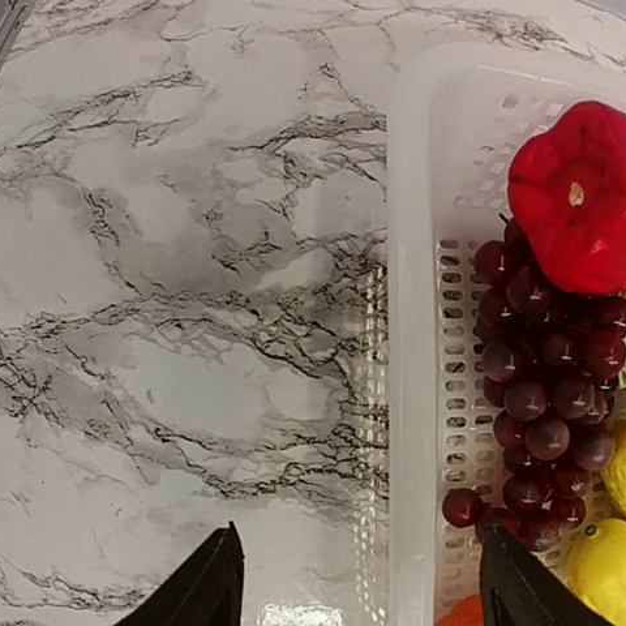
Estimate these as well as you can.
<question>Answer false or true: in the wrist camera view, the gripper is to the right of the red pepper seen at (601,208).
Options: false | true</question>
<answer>false</answer>
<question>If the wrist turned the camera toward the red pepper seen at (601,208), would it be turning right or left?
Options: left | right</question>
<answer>right</answer>
